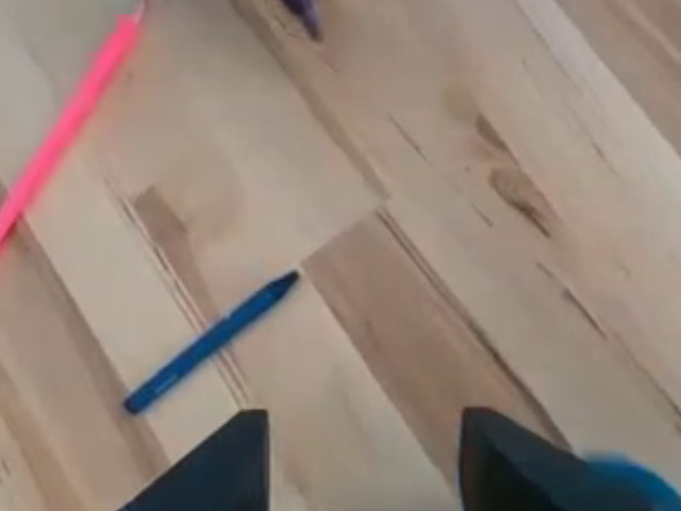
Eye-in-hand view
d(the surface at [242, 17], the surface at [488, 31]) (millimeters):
98
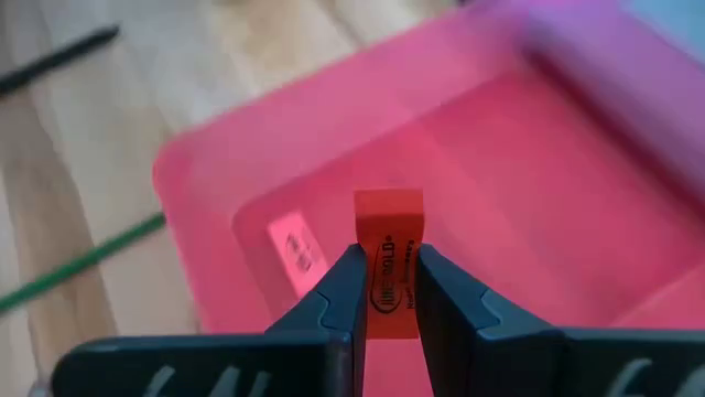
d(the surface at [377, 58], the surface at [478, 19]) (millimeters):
81
